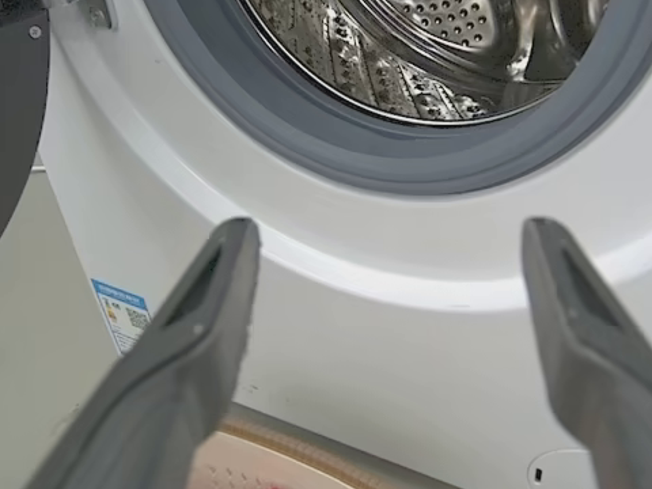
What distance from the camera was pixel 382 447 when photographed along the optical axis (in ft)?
1.975

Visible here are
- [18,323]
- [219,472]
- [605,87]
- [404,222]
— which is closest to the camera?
[605,87]

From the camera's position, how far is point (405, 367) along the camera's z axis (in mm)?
520

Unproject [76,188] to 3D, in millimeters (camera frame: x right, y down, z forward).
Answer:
(-212, -49, 587)

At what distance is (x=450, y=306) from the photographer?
1.508 ft

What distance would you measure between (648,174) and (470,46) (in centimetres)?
44.7

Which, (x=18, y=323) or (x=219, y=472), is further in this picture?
(x=18, y=323)

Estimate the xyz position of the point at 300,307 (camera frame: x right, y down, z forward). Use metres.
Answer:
(-0.020, 0.049, 0.538)

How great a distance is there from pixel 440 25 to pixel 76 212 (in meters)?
0.442

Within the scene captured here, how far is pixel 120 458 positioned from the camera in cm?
7.5

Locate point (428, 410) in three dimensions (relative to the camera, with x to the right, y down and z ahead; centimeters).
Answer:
(8.1, 13.1, 53.9)

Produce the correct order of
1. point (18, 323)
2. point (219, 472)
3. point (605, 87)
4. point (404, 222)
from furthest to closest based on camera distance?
point (18, 323), point (219, 472), point (404, 222), point (605, 87)

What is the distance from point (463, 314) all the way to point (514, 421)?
10.5 cm

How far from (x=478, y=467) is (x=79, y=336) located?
1.674ft

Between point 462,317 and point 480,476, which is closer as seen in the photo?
point 462,317

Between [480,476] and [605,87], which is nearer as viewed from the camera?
[605,87]

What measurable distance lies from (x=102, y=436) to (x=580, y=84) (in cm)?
32.4

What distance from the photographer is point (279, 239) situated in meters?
0.521

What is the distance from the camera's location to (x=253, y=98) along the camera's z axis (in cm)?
46.5

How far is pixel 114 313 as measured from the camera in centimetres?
69.6

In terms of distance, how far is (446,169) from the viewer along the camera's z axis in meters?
0.414

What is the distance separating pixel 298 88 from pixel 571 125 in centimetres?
21.2

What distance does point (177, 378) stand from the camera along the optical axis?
0.278ft
